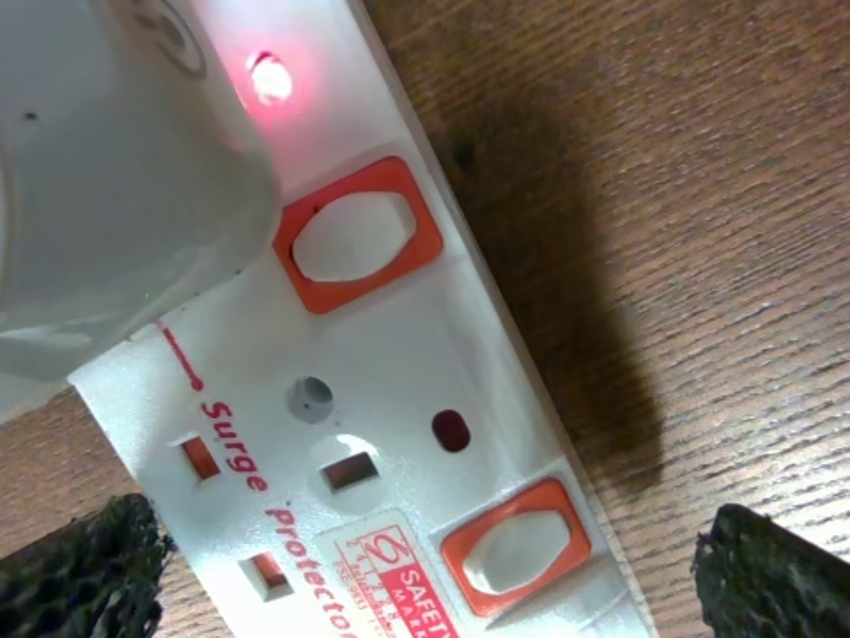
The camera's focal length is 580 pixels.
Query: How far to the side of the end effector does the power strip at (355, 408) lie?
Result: 1.2 cm left
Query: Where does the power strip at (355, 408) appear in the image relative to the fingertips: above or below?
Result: above
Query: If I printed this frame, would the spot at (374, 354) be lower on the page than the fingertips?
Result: no
